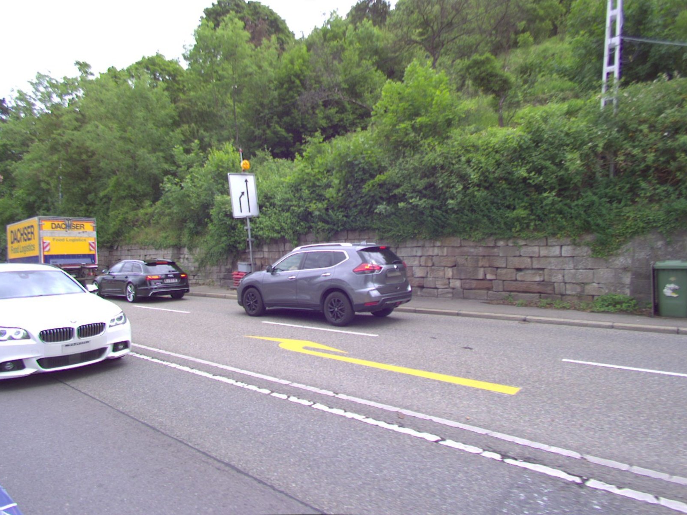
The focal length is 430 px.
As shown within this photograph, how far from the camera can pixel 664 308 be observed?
872 cm

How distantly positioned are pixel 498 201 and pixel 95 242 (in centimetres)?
1909

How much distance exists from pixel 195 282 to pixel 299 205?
300 inches

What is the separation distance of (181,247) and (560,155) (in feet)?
56.0

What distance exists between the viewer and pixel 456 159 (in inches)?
473

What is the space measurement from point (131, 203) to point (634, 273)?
23.7 meters

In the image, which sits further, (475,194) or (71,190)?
(71,190)

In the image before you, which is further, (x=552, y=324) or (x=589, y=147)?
(x=589, y=147)

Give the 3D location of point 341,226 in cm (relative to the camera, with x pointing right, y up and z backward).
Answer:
(-9, 95, -1367)

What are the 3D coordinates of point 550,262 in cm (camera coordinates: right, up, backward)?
(481, -11, -1040)

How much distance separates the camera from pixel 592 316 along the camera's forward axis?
8930 millimetres

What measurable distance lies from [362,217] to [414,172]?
79.0 inches

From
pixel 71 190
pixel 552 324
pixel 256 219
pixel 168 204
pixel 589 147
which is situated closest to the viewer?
pixel 552 324

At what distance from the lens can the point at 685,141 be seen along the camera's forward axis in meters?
9.20

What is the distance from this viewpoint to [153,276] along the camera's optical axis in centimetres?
1400

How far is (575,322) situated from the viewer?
8.56 metres

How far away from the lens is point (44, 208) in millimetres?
32253

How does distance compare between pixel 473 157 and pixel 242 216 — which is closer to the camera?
pixel 473 157

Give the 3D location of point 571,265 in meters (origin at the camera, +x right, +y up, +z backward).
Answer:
(5.17, -0.18, -10.17)

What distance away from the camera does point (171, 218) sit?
21.2 meters

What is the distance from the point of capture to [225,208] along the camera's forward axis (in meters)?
17.1

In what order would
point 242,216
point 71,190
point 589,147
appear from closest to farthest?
point 589,147, point 242,216, point 71,190

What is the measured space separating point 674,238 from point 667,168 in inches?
70.4
